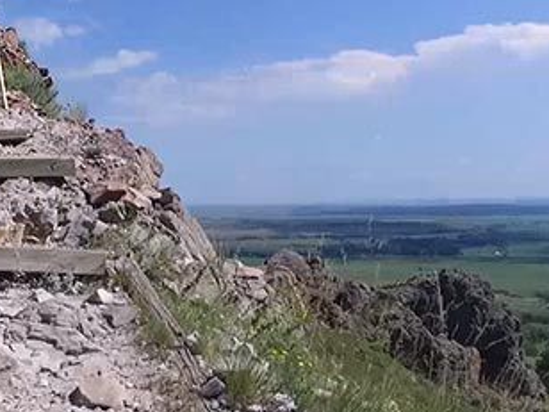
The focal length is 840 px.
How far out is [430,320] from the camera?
8319mm

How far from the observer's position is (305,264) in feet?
35.5

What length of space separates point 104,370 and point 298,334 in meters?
1.85

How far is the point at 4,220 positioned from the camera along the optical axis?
25.9 ft

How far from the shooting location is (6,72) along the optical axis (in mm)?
12943

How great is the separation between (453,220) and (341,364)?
16840 mm

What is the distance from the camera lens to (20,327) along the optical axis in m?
5.83

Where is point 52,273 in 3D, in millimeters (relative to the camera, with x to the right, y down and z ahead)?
(-1811, 555, 6791)

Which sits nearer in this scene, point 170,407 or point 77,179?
point 170,407

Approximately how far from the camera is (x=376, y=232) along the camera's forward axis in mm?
8372

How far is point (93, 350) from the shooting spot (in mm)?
5674

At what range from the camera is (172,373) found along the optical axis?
213 inches

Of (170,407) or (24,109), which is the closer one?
(170,407)

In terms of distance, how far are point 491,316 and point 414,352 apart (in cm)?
314

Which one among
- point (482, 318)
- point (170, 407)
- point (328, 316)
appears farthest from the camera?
point (482, 318)

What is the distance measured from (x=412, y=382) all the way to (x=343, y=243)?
2404mm

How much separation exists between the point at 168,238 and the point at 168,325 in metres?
2.41

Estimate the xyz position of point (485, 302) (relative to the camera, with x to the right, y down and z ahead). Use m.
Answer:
(2.67, 1.23, 10.70)

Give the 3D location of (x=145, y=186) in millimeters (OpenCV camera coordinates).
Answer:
(-1520, -223, 9873)

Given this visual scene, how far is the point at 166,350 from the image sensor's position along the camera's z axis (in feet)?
18.6

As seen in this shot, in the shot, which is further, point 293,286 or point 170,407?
point 293,286

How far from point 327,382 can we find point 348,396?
32cm

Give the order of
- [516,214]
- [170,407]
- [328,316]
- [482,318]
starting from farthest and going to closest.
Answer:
1. [516,214]
2. [482,318]
3. [328,316]
4. [170,407]
